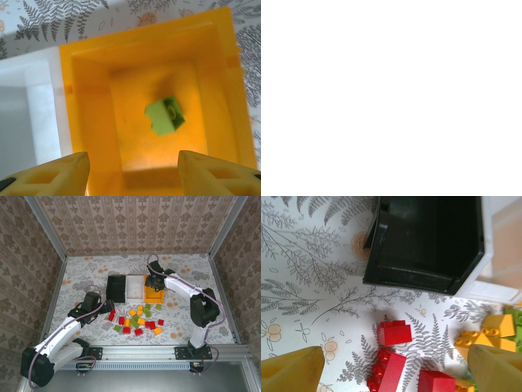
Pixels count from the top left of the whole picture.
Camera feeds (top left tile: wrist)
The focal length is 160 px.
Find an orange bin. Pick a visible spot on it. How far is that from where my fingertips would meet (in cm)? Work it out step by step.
Where the fingertips would meet: pixel (133, 158), depth ≈ 9.3 cm
Orange bin: pixel (91, 122), depth ≈ 13.2 cm
Ahead = object depth − fingertip depth = 13.2 − 9.3 = 3.9 cm
Right of the fingertips ≈ -3.4 cm
Down from the fingertips ≈ -1.5 cm
Straight-line distance = √(ahead² + right² + down²) = √(3.9² + (-3.4)² + (-1.5)²) = 5.4 cm
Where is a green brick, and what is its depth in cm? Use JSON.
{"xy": [164, 115], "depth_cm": 14.7}
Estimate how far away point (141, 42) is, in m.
0.11
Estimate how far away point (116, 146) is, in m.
0.18
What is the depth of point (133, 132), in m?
0.18
